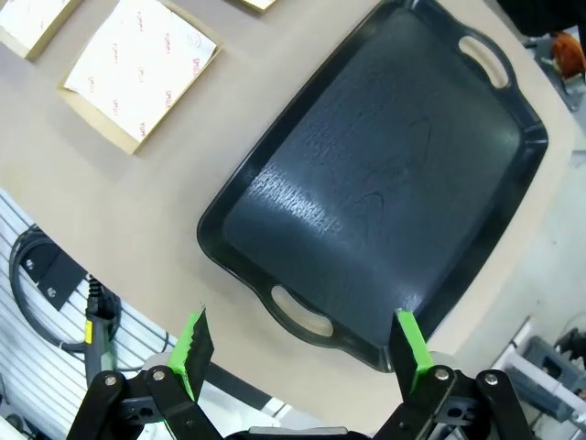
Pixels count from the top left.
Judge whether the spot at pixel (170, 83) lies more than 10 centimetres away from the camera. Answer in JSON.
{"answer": true}
